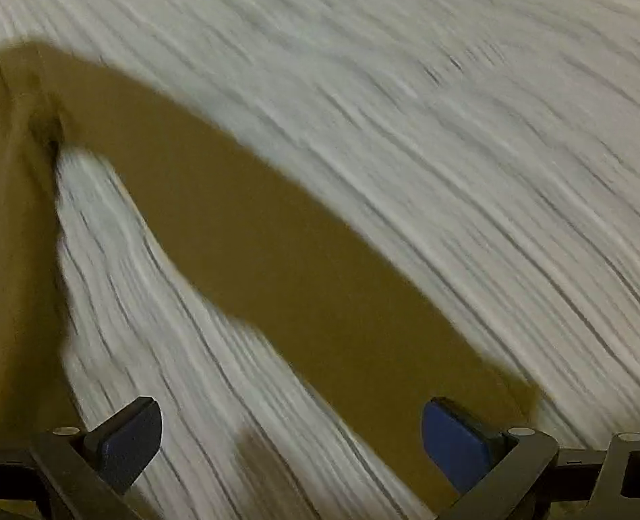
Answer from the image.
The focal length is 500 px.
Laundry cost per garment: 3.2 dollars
Q: Say the depth of the point at (x=477, y=141). (in inches) No need to be exact. Don't use digits.
A: eight inches
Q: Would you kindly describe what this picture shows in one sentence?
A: A brownish-olive piece of clothing with what looks like a long sleeve lies on a pale surface with grey streaks, with two dark gripper fingers with blue pads at the bottom edge.
Q: Is the camera more than 4 inches away from the point at (x=100, y=390)?
A: yes
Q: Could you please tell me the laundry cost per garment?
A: 3.2 dollars
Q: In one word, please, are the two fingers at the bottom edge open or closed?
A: Open
Q: Guess how far the point at pixel (x=262, y=236) is from the lens. (in inches) No need to be exact. Don't use digits.
A: nine inches
Q: Check: the point at pixel (x=491, y=121) nearer than 6 inches to camera?
A: no
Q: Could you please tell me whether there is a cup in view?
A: No, there is no cup in view.
